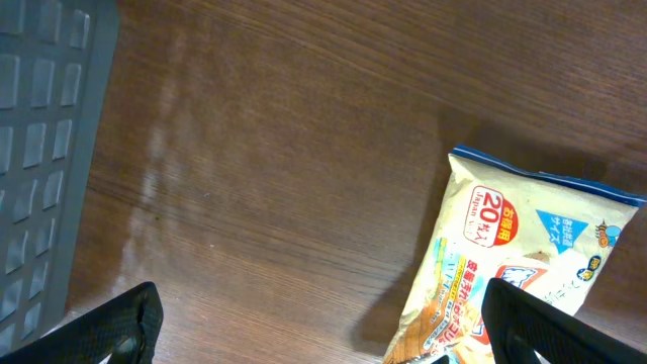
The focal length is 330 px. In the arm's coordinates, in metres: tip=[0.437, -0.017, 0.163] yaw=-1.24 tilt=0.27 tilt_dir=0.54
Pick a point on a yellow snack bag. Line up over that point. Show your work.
Yellow snack bag: at (529, 228)
Going straight down, the gripper lands at: (335, 184)
Error right in the picture ≈ 0.128 m
Error up in the picture ≈ -0.018 m
Picture right, in the arm's axes = (cos(yaw), sin(yaw)) = (cos(-1.24), sin(-1.24)) = (0.325, -0.946)
Picture up, in the arm's axes = (-sin(yaw), cos(yaw)) = (0.946, 0.325)
Move = error right × picture right + error up × picture up = 0.128 × (0.325, -0.946) + (-0.018) × (0.946, 0.325) = (0.025, -0.127) m
New position = tip + move = (0.437, -0.017) + (0.025, -0.127) = (0.462, -0.144) m
Length of the move = √(0.025² + (-0.127)²) = 0.129 m
Already lined up (within 0.02 m)? 0.129 ≥ 0.02, so no
